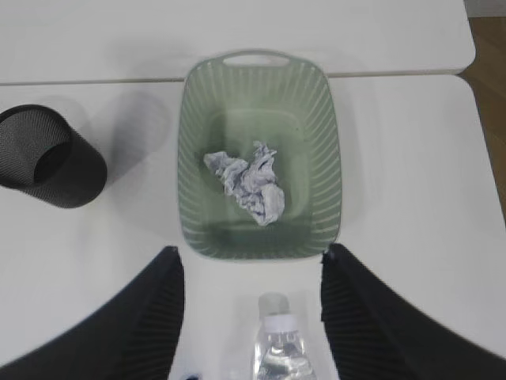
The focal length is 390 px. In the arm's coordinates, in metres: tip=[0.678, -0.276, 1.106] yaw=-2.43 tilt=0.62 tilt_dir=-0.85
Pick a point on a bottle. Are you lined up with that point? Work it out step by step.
Bottle: pixel (280, 359)
Where the gripper would land if lowered straight down: (248, 251)
Offset right in the picture ≈ 0.029 m
Offset up in the picture ≈ -0.100 m
Picture right, in the arm's axes = (cos(yaw), sin(yaw)) = (cos(-2.43), sin(-2.43)) = (-0.757, -0.653)
Picture up, in the arm's axes = (-sin(yaw), cos(yaw)) = (0.653, -0.757)
Move = offset right · picture right + offset up · picture up = 0.029 · (-0.757, -0.653) + (-0.100) · (0.653, -0.757) = (-0.087, 0.057) m
Target = tip + move = (0.678, -0.276) + (-0.087, 0.057) = (0.591, -0.219) m
Distance to move = √((-0.087)² + 0.057²) = 0.104 m
Lined up (within 0.02 m)? 0.104 ≥ 0.02, so no
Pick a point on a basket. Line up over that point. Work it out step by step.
Basket: pixel (245, 98)
Where the gripper would land if lowered straight down: (248, 251)
Offset right in the picture ≈ -0.002 m
Offset up in the picture ≈ 0.183 m
Picture right, in the arm's axes = (cos(yaw), sin(yaw)) = (cos(-2.43), sin(-2.43)) = (-0.757, -0.653)
Picture up, in the arm's axes = (-sin(yaw), cos(yaw)) = (0.653, -0.757)
Move = offset right · picture right + offset up · picture up = -0.002 · (-0.757, -0.653) + 0.183 · (0.653, -0.757) = (0.121, -0.137) m
Target = tip + move = (0.678, -0.276) + (0.121, -0.137) = (0.799, -0.413) m
Distance to move = √(0.121² + (-0.137)²) = 0.183 m
Lined up already (within 0.02 m)? 0.183 ≥ 0.02, so no
